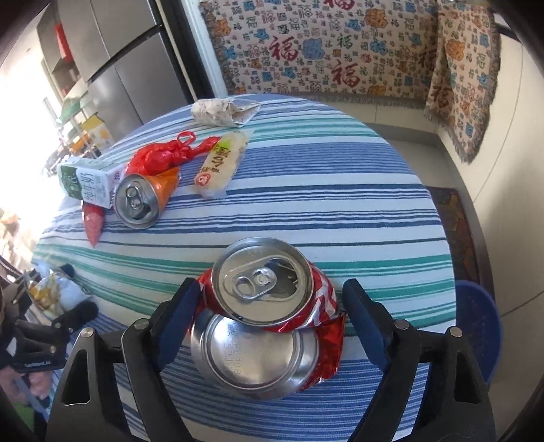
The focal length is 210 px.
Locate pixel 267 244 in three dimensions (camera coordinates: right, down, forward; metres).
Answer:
(-0.002, 0.011, 0.114)

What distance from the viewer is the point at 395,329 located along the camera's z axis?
0.209 feet

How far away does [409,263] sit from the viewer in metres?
0.120

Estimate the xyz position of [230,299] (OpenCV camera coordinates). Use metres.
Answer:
(-0.019, 0.036, 0.096)

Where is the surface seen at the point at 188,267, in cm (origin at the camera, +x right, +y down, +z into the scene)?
(-6.2, 3.2, 14.9)

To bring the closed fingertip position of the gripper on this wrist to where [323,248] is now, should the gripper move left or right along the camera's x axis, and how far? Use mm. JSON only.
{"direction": "right", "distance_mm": 35}

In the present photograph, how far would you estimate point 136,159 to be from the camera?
210 mm

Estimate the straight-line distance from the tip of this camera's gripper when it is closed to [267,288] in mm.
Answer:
32

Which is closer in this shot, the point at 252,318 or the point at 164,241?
the point at 252,318

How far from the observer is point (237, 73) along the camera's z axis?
763 mm

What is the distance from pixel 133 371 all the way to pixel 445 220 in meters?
0.889

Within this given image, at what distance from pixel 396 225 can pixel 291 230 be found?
82 mm

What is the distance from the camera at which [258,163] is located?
20.7 cm

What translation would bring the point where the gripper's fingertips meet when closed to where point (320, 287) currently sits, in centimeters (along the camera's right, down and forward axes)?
(2.5, -0.5, -2.8)

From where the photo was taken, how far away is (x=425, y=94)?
58.8 cm

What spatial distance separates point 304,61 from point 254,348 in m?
0.933

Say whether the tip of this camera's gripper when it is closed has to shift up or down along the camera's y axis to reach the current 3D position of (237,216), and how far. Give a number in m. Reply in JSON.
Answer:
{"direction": "up", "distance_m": 0.043}

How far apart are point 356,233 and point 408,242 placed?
1.63 inches

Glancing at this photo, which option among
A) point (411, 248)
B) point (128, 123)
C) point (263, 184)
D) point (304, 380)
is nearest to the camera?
point (304, 380)

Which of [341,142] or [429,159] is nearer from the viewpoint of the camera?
[341,142]

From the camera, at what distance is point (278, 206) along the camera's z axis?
168 mm

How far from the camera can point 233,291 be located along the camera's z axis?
0.098m

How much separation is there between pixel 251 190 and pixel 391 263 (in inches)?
5.07

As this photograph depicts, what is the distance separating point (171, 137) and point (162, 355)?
1.065 ft

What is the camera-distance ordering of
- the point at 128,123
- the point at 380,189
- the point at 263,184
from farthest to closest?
1. the point at 128,123
2. the point at 263,184
3. the point at 380,189

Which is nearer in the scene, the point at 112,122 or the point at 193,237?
the point at 193,237

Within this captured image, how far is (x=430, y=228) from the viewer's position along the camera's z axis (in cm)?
13.0
